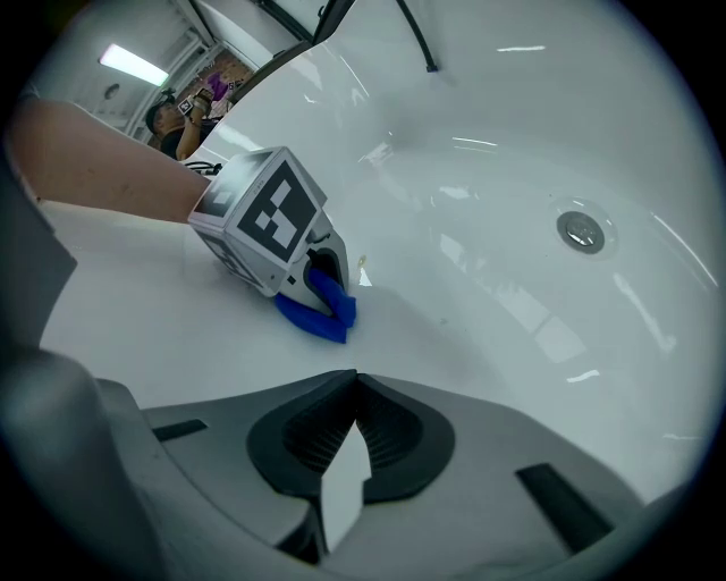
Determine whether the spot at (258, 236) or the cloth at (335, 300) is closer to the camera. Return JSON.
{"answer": "spot at (258, 236)"}
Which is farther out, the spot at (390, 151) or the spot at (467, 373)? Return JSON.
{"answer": "spot at (390, 151)"}
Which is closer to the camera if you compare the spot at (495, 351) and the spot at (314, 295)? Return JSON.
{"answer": "spot at (495, 351)"}
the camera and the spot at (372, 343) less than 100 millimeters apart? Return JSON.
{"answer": false}
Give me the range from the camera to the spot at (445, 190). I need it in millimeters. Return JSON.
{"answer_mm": 249}
